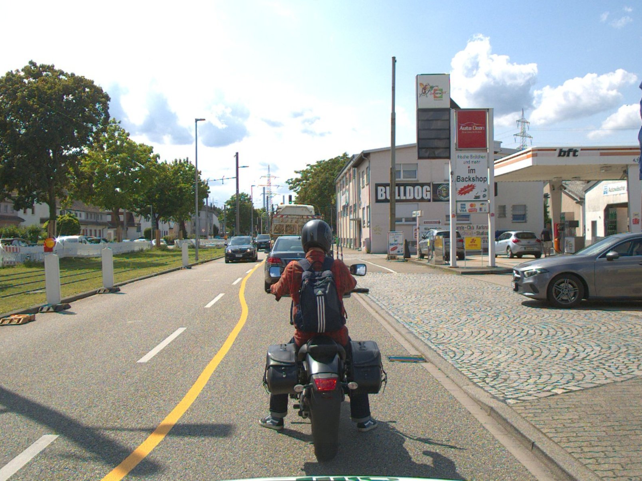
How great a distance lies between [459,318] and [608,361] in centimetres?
415

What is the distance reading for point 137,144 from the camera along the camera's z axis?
5873 cm

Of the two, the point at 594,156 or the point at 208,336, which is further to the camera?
the point at 594,156

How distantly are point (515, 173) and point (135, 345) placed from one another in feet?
90.8

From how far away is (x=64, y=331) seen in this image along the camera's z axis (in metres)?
10.9

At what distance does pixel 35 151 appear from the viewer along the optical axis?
3748 cm

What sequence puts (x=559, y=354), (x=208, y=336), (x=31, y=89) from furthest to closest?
(x=31, y=89) → (x=208, y=336) → (x=559, y=354)

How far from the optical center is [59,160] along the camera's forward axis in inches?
1619

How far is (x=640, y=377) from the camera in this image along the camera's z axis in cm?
670

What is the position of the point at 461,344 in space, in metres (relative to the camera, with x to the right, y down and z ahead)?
(1.96, 1.38, 9.08)

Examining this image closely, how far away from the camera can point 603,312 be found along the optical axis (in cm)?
1174

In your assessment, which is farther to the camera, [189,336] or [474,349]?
[189,336]

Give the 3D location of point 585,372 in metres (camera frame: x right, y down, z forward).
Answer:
(2.84, 1.35, 7.02)

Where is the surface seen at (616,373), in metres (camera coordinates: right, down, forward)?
(3.15, 1.36, 6.96)

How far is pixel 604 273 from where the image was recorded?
41.0 feet

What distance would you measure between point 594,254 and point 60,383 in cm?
994

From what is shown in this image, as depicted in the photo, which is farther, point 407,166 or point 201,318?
point 407,166

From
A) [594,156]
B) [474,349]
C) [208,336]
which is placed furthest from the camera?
[594,156]

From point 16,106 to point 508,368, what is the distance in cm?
3752

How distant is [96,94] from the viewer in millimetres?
42794

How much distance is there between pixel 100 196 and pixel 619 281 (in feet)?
156

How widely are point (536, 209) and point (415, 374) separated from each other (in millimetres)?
56507

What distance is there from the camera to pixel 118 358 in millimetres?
8166
